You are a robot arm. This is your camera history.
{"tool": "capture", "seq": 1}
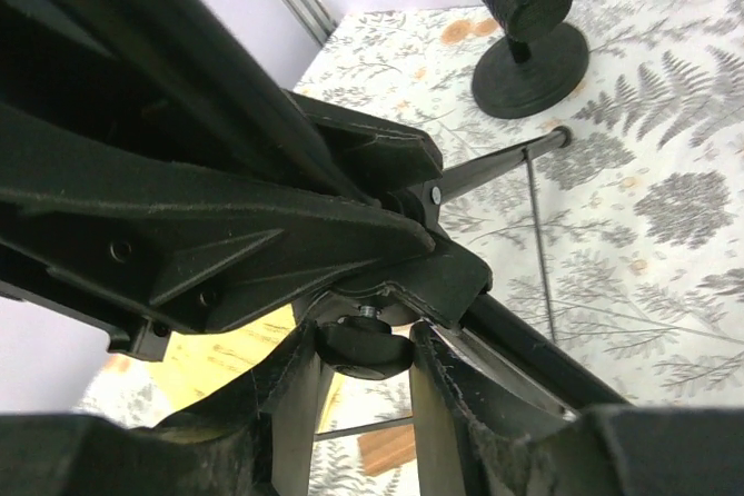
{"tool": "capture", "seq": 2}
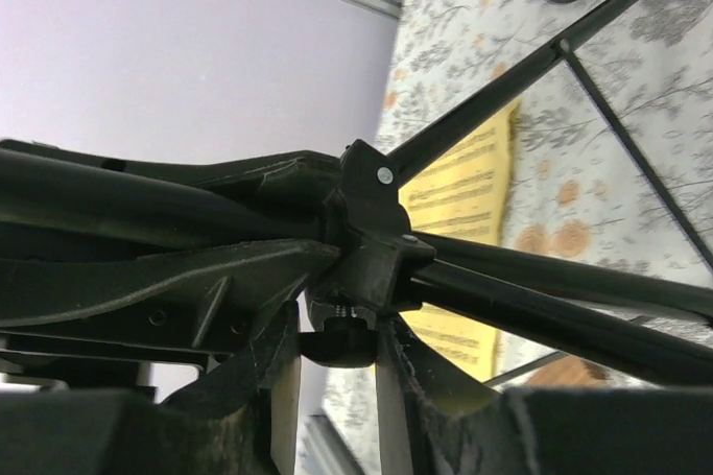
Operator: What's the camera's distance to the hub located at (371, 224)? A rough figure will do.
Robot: about 148 mm
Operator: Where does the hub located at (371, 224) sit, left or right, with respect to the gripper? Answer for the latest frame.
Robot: right
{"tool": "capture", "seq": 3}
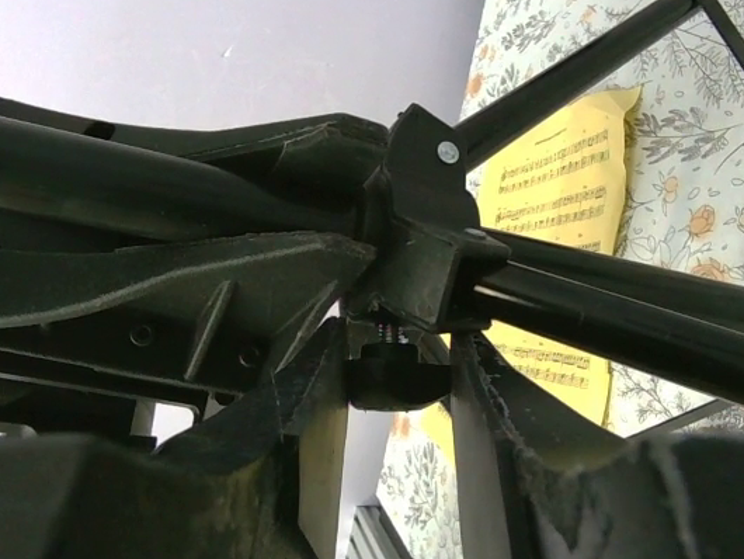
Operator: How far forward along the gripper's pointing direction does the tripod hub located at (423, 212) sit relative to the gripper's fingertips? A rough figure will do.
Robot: about 12 mm
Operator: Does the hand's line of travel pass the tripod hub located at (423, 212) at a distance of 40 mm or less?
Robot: yes
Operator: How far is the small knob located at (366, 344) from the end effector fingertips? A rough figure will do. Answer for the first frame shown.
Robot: about 18 mm
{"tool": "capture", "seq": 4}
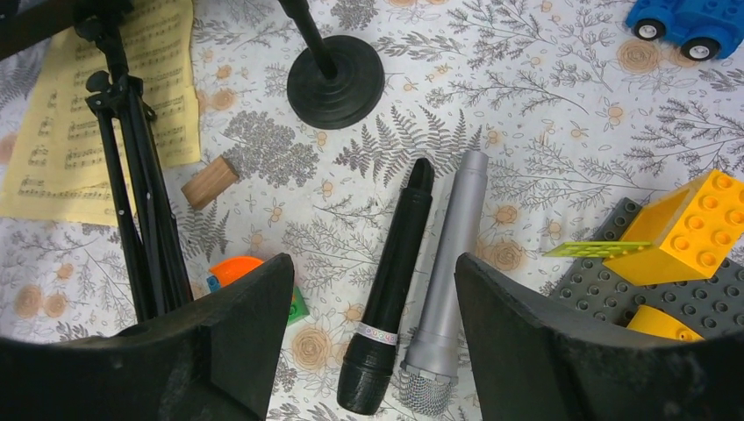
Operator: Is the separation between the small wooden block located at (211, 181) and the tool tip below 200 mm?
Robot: no
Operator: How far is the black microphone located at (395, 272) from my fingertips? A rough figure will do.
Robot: about 195 mm
